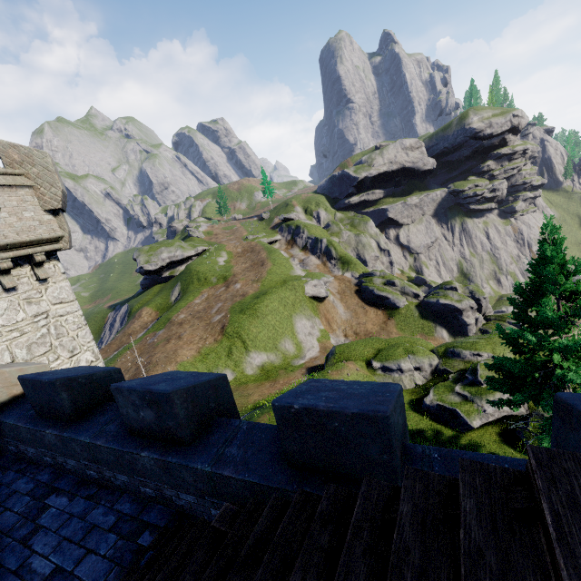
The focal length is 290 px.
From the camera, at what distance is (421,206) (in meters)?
67.9

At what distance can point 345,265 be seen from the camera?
47250 mm

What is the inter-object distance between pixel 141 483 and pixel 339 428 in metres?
3.80

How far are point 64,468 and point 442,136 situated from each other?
85011 mm

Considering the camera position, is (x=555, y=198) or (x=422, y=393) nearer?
(x=422, y=393)

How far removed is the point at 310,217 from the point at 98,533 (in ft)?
221

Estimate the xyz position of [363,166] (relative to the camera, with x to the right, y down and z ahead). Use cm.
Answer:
(1709, -2898, 6794)

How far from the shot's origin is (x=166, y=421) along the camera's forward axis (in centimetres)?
439

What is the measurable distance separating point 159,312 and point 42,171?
129ft

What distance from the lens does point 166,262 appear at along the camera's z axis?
178 feet

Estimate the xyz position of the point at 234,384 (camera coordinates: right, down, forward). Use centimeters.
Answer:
(-547, 920, 2845)

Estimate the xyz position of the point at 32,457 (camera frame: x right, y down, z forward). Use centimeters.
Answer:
(-570, 370, 641)

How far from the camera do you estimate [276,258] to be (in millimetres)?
46594

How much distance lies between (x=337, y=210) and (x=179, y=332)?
167 ft

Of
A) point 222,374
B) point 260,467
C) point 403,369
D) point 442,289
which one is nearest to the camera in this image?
point 260,467

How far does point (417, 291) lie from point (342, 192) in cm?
3939

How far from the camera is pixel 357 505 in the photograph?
6.79 ft

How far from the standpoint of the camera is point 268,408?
20000 millimetres

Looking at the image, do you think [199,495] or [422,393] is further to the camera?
[422,393]

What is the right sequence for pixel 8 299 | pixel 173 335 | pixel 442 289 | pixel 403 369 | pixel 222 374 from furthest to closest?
pixel 442 289 → pixel 173 335 → pixel 403 369 → pixel 8 299 → pixel 222 374

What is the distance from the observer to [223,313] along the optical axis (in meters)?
35.2

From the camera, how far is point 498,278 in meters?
65.2

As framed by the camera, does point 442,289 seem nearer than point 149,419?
No
